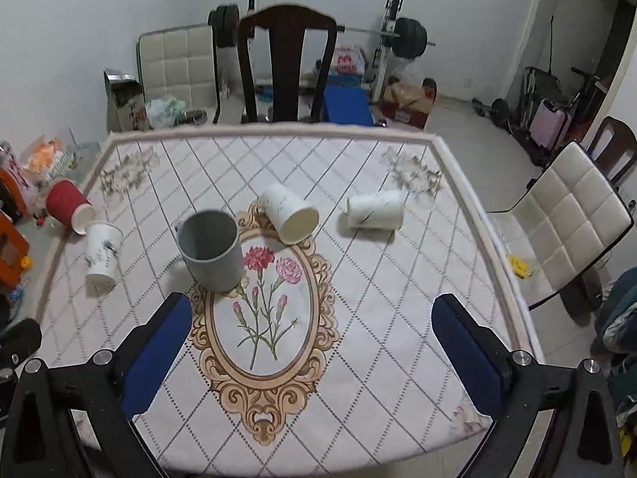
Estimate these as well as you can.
Q1. A point one quarter of the way from the red cup at <67, 204> toward the white cup at <293, 216> lies on which side of the red cup at <67, 204>, left or right?
A1. right

Q2. If the grey mug were pulled directly toward the red cup at <67, 204>, would it move to the left or right in the image?
A2. left

Q3. Which side of the frame should the arm head for if it wants to touch the grey mug: left or right?
A3. left

